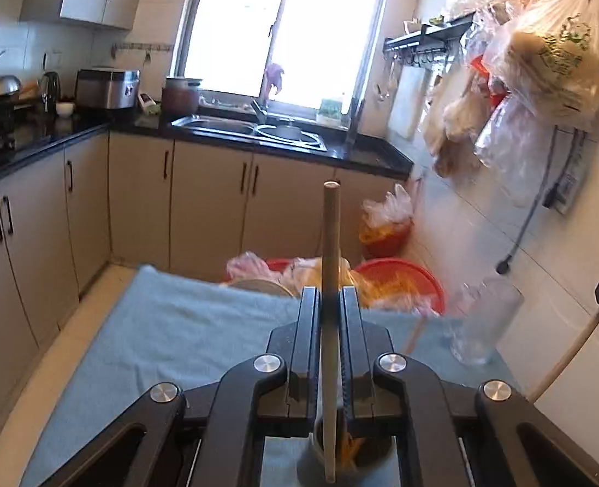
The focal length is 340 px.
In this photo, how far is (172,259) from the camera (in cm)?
168.3

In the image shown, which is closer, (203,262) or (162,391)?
(162,391)

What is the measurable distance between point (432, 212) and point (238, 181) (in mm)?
845

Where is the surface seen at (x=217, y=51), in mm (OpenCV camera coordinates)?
(-530, -1156, 1780)

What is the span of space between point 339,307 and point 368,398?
1.64 inches

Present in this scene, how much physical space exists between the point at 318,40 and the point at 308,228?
1147 millimetres

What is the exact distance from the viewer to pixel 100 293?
1474 millimetres

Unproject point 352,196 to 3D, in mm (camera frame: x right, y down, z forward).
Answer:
(242, -215, 1519)

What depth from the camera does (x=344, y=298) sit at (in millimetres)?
117

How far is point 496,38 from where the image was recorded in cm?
49.0

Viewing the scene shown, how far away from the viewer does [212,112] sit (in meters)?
1.818

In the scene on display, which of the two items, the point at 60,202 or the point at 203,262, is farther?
the point at 203,262

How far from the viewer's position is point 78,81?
1.216 m

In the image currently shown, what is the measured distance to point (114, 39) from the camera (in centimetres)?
158.7

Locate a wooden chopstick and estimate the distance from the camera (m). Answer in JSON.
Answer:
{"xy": [331, 283], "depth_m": 0.112}

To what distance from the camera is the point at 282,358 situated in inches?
3.52

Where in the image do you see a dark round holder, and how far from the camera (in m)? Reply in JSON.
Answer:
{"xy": [351, 475], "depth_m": 0.263}

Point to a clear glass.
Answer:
(483, 321)

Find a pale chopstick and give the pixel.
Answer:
[580,332]

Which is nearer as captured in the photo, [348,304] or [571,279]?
[348,304]

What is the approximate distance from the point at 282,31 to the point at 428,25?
979mm
